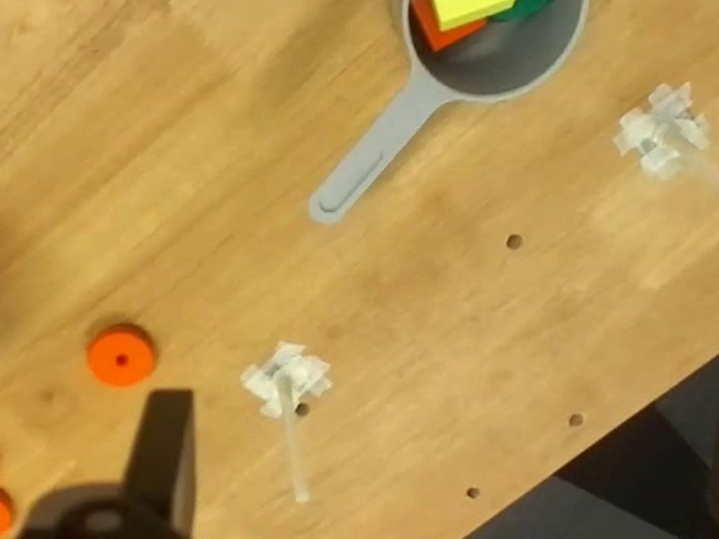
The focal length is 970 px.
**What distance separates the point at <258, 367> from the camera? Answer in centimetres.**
56.7 centimetres

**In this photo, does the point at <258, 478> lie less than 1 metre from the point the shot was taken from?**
Yes

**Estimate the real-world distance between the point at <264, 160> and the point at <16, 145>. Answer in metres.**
0.129 metres

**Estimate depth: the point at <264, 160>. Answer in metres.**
0.519 metres

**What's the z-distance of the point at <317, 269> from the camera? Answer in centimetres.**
55.0 centimetres

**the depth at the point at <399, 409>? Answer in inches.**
23.5 inches

